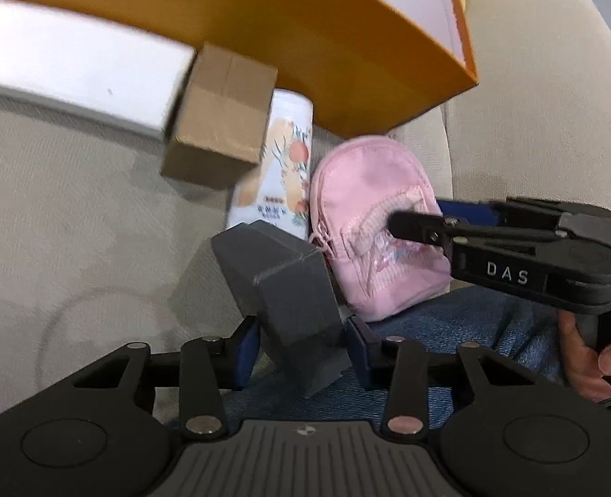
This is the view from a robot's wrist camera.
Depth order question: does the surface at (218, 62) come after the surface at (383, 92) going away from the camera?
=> No
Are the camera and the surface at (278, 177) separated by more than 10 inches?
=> No
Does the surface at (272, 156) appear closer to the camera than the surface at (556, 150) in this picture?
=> Yes
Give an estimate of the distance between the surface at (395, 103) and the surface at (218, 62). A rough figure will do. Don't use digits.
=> Four inches
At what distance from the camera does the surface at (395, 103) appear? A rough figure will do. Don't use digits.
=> Eight inches
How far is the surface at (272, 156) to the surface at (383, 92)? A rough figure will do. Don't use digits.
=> Three inches
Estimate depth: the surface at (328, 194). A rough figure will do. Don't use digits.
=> Eight inches
